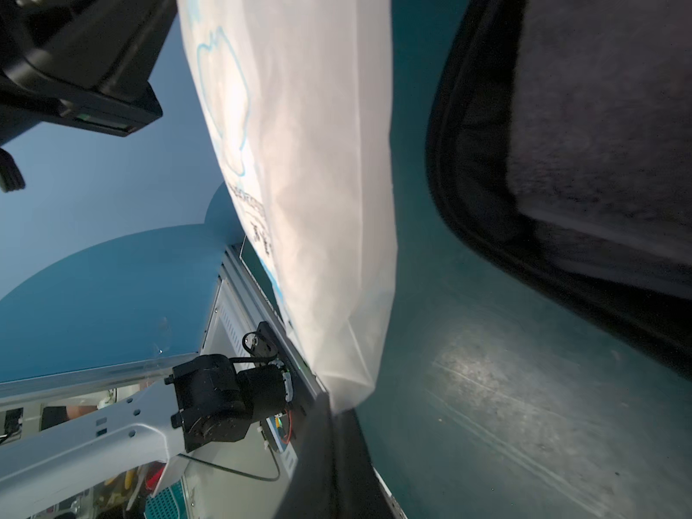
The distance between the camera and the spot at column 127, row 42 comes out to 108 millimetres.
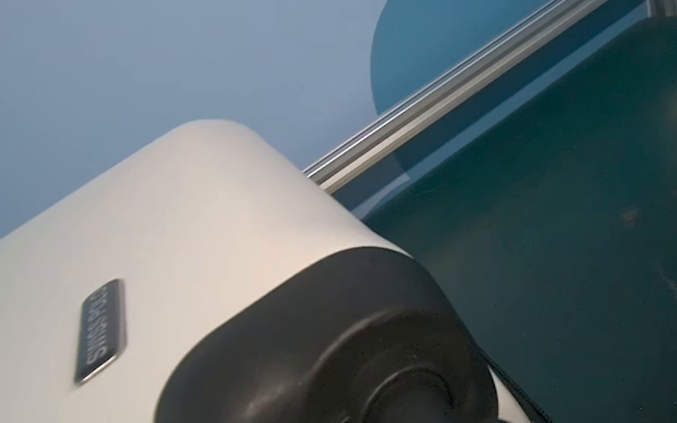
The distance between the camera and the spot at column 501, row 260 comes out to 399 millimetres.
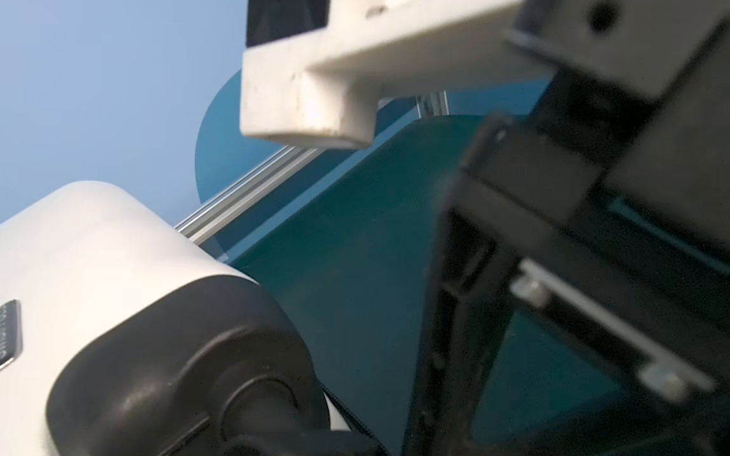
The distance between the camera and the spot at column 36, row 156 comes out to 401 millimetres.
